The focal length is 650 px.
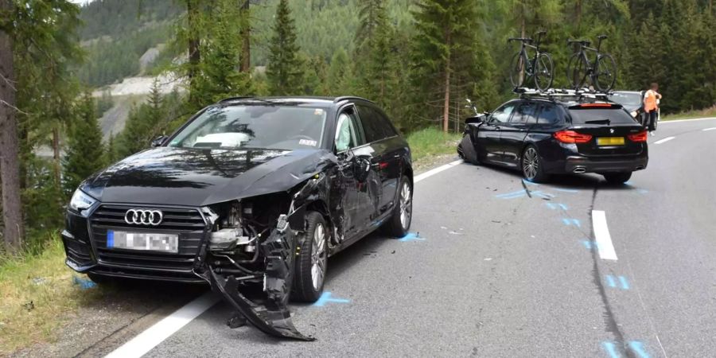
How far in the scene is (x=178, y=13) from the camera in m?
22.3

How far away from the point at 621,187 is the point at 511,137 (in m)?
2.44

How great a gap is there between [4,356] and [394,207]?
4593mm

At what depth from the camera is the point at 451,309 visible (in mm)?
5195

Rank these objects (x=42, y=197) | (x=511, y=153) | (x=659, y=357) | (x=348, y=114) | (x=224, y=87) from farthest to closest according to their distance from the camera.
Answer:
(x=42, y=197) → (x=224, y=87) → (x=511, y=153) → (x=348, y=114) → (x=659, y=357)

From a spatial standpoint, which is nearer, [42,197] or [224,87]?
[224,87]

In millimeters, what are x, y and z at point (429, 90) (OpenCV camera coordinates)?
(4392, -5412, 39781)

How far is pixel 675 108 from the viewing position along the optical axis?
6844cm

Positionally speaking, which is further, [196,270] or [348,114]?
[348,114]

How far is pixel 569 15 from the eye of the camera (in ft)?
153

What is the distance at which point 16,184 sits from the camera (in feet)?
52.1

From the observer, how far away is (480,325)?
4.81 meters

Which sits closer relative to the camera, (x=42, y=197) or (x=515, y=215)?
(x=515, y=215)

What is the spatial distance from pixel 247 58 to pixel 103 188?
22.2m

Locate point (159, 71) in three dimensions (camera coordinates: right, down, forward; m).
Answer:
(-6.85, -3.69, 22.52)

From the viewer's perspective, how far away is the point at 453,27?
36.3 metres

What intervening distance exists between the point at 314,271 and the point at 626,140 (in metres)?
9.02

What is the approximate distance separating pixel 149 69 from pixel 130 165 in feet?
61.3

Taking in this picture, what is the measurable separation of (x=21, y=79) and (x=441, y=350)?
20110 mm

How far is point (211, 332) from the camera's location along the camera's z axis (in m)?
4.45

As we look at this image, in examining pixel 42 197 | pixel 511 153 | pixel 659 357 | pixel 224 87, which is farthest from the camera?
pixel 42 197

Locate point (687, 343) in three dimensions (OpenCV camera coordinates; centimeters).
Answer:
(229, 114, 452)

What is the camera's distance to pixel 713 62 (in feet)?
218
